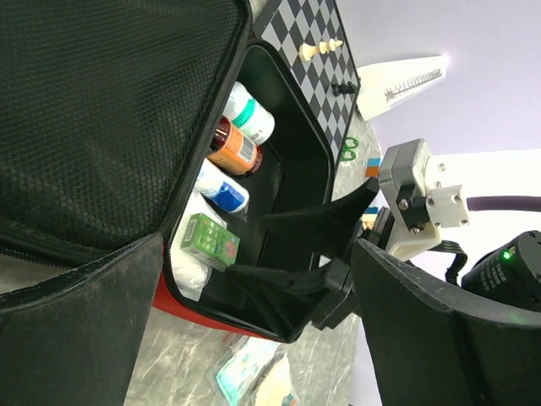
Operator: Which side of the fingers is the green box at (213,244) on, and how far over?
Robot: 1.9 inches to the left
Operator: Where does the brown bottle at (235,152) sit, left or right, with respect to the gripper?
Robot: left
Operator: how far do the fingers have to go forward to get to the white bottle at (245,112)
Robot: 8.4 inches
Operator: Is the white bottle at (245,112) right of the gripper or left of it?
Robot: left
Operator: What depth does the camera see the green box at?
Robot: 12.2 inches
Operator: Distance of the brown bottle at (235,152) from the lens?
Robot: 13.0 inches
